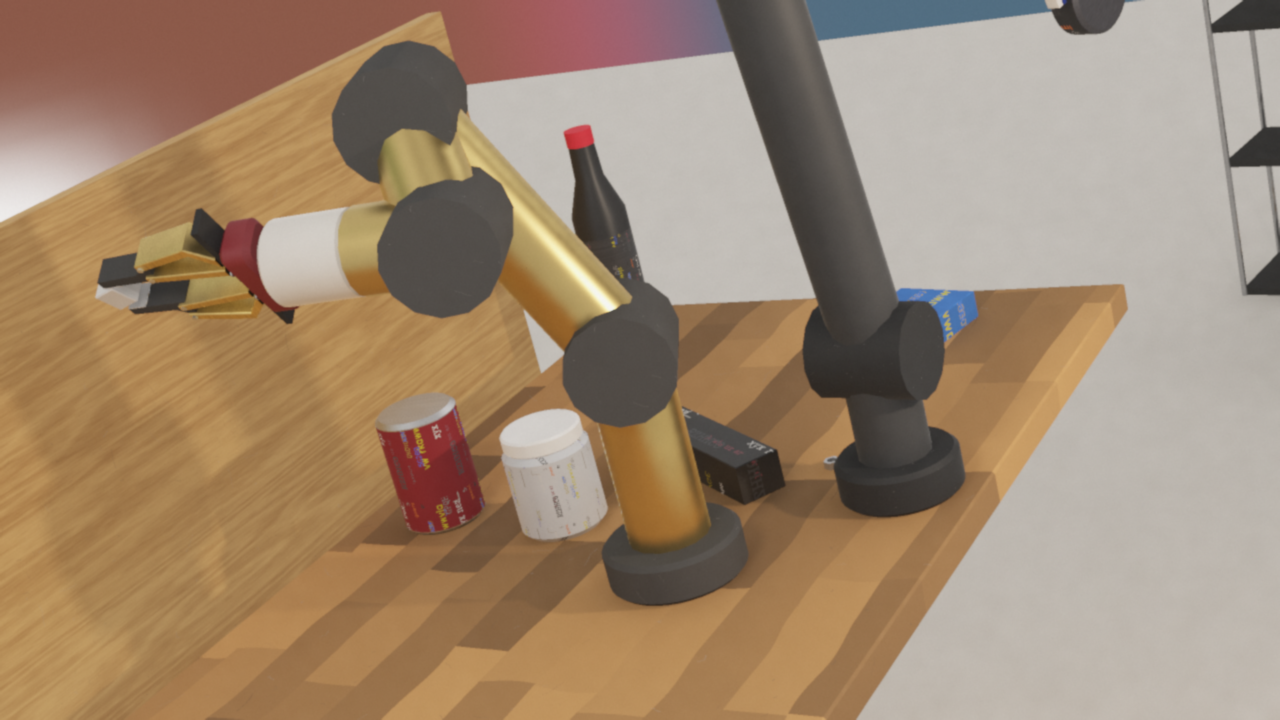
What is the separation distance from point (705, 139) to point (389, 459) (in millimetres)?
4221

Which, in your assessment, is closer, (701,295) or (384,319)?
(384,319)

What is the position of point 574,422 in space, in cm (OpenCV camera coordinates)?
(-5.5, 5.3, 159.3)

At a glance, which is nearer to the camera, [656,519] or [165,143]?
[656,519]

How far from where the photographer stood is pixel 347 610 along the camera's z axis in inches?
62.26

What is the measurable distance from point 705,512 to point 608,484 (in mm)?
233

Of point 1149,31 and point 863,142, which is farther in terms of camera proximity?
point 1149,31

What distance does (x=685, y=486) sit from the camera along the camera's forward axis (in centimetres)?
145.0

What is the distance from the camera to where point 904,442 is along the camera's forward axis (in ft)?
4.908

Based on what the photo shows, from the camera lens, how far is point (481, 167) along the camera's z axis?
136.2 cm

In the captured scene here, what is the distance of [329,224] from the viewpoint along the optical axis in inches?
52.58

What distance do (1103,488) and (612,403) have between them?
6.031ft

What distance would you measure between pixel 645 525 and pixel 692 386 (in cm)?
42.7

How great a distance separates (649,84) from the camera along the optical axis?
6.720 meters

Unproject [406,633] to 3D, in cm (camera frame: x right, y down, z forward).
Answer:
(-18.8, 22.0, 151.6)

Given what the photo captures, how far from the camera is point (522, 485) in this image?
5.218 ft

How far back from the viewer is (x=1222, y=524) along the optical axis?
2859mm
